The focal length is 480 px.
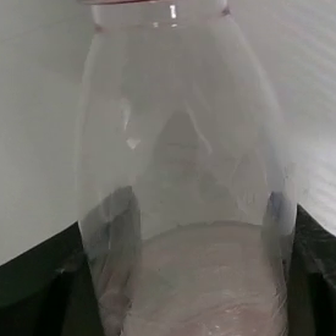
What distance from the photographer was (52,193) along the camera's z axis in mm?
200

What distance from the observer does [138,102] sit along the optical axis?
108 mm

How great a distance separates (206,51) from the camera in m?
0.107

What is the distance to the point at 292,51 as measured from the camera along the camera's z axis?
0.148 m

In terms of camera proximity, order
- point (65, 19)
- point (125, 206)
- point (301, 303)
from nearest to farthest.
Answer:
point (301, 303)
point (125, 206)
point (65, 19)

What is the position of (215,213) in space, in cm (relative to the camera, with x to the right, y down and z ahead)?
(1.1, 1.0, 10.7)

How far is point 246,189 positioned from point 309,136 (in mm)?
61

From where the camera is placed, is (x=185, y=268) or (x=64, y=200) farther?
(x=64, y=200)

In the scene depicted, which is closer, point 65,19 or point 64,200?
point 65,19

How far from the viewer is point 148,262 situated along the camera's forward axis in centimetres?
10.7

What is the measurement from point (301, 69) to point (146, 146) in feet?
0.225

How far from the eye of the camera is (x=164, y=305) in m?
0.105

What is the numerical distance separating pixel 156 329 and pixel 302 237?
0.037 m

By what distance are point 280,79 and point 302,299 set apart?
8.5cm

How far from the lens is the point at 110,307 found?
10.7cm

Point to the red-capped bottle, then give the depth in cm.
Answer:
[182, 215], 10.7 cm

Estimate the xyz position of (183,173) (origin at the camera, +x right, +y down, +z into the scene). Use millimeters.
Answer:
(4, 1, 107)

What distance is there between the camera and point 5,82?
7.18 inches
